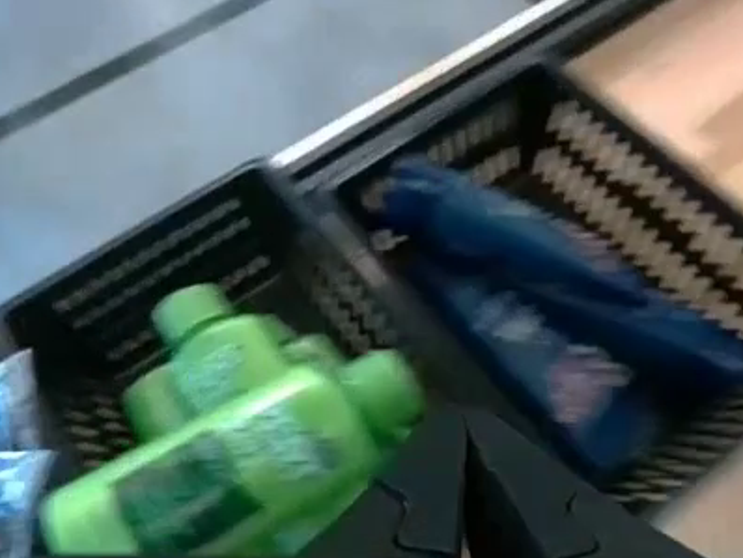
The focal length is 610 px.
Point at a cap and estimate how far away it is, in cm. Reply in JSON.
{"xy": [196, 305], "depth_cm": 20.5}
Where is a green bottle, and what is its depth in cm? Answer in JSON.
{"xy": [208, 489], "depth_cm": 15.6}
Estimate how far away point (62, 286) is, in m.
0.205
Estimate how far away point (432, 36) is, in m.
1.480
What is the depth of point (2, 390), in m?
0.186
